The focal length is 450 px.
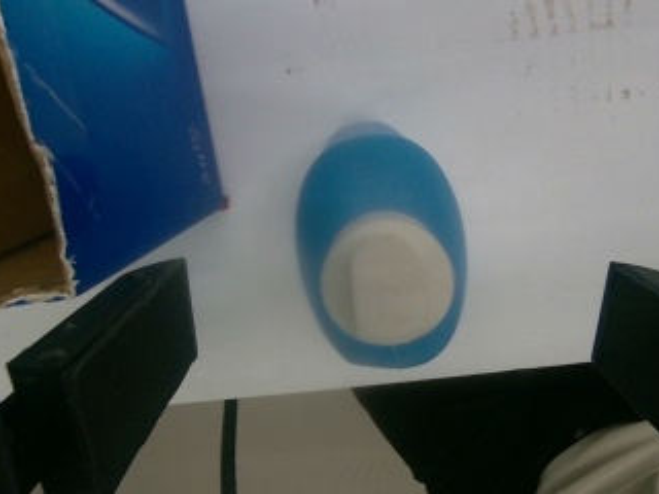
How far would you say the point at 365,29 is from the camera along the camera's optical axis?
285mm

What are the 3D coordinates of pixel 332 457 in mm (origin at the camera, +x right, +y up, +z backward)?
(10, -592, -1251)

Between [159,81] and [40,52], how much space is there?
9.4 centimetres

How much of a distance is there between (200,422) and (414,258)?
123.1 centimetres

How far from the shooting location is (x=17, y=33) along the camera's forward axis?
0.116 metres

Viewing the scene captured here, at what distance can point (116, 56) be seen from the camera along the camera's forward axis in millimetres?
172

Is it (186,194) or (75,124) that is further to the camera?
(186,194)

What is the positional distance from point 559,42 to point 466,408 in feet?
1.298

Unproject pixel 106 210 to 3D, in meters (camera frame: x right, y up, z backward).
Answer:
(-0.074, 0.012, -0.152)

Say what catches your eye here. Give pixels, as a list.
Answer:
- bottle (379,256)

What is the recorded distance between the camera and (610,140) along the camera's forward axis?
0.298 metres

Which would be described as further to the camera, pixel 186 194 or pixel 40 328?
pixel 40 328

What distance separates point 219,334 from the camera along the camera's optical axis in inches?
13.44

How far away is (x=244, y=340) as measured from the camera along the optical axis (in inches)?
13.48

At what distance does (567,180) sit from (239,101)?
0.231m

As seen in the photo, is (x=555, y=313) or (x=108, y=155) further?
(x=555, y=313)

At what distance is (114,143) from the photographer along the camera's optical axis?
162 mm

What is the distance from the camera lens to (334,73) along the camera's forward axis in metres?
0.292
